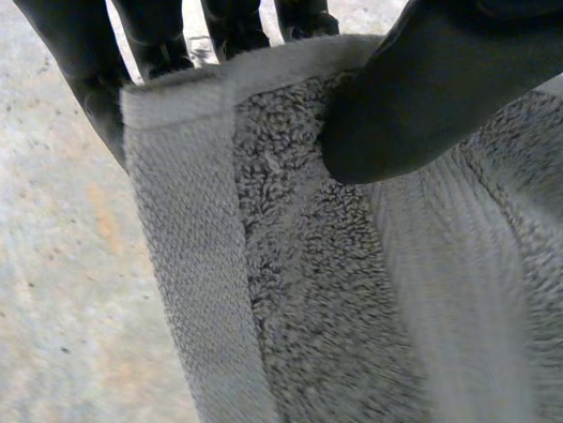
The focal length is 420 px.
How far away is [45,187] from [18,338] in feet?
0.648

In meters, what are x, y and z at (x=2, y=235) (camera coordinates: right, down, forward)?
(-0.363, 0.031, 0.544)

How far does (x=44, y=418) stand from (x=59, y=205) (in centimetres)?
26.0

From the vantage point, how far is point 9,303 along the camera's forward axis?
0.517 m

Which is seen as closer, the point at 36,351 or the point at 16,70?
the point at 36,351

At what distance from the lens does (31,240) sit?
0.546m

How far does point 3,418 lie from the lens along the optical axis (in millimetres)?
478

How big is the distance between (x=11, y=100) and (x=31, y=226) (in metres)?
0.207

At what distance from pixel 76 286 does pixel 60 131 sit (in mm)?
231

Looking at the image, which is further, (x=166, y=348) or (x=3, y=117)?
(x=3, y=117)

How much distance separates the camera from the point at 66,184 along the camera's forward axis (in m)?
0.575

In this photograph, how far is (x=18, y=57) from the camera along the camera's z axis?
63.8cm

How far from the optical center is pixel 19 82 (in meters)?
0.624

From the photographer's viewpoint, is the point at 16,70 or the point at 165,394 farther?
the point at 16,70

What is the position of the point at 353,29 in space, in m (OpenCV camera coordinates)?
(0.121, -0.306, 0.696)

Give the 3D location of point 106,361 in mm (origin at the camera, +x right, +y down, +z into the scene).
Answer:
(-209, 179, 504)

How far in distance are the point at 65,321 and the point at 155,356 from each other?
0.118m

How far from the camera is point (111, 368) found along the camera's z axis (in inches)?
19.75

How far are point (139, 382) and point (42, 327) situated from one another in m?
0.138

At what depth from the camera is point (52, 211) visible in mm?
561

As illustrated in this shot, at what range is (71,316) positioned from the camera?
0.516 metres
